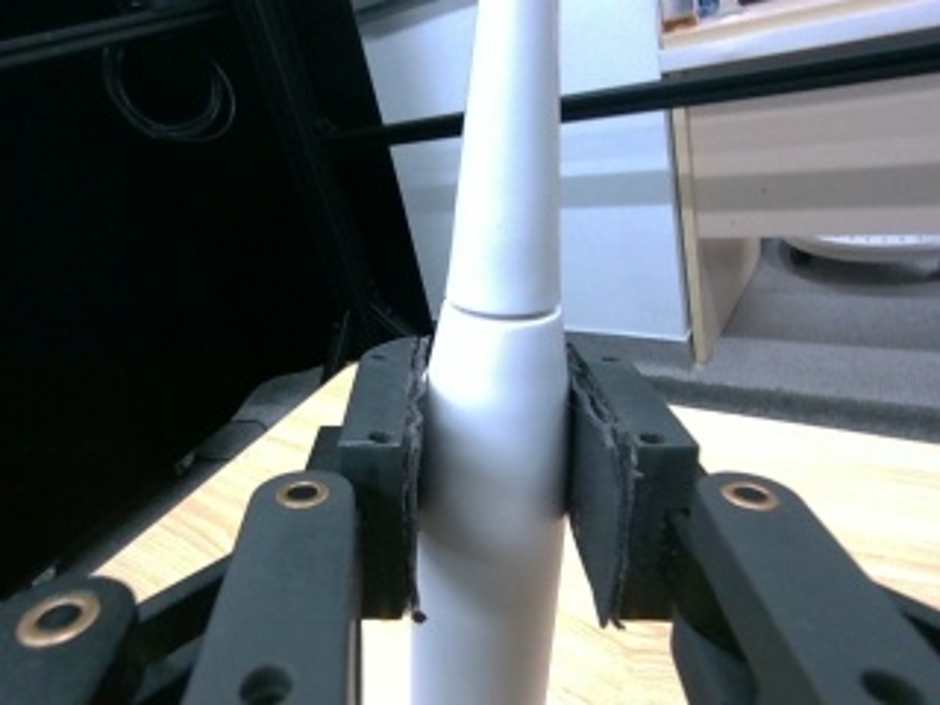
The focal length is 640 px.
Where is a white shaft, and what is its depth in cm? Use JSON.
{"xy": [494, 415], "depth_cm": 8.7}
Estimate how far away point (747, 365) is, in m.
1.453
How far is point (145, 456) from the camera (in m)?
1.000
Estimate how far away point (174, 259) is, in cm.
101.3
